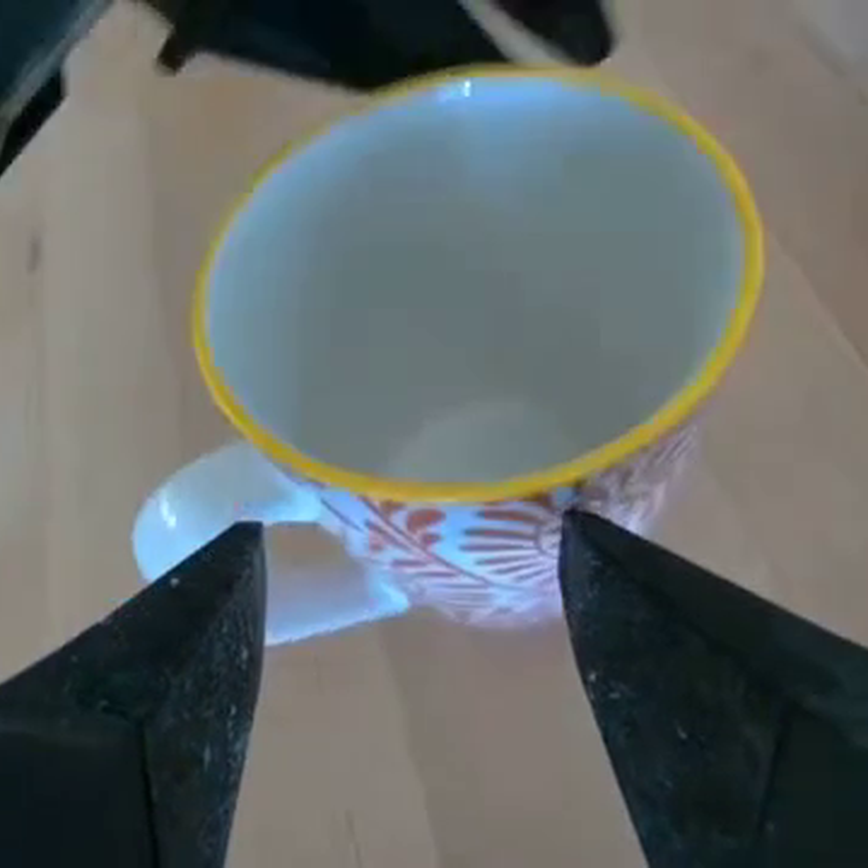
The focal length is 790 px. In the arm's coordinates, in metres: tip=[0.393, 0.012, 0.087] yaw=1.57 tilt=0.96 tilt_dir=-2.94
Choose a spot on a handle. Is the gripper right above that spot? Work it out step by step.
Handle: at (312, 603)
Where the gripper would land: (485, 721)
Offset right in the picture ~ -0.042 m
Offset up in the picture ~ 0.032 m
Picture right, in the arm's axes = (cos(yaw), sin(yaw)) = (cos(1.57), sin(1.57)) = (0.001, 1.000)
Picture up, in the arm's axes = (-sin(yaw), cos(yaw)) = (-1.000, 0.001)
Move = offset right * picture right + offset up * picture up = -0.042 * (0.001, 1.000) + 0.032 * (-1.000, 0.001) = (-0.032, -0.042) m
Goal = tip + move = (0.393, 0.012) + (-0.032, -0.042) = (0.361, -0.030) m
Length of the move = sqrt((-0.032)**2 + (-0.042)**2) = 0.053 m
Lined up (within 0.02 m)? 0.053 >= 0.02, so no
